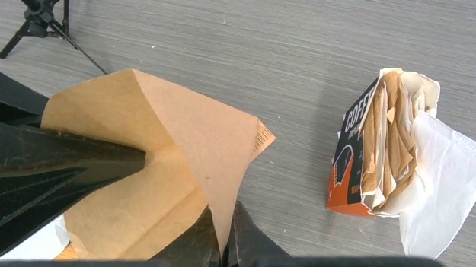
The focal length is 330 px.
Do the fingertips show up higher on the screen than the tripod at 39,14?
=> no
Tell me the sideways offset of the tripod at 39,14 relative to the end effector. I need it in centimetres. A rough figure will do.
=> left by 25 cm
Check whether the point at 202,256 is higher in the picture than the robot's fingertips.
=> no
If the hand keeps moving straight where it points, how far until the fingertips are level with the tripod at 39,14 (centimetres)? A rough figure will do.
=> 35 cm
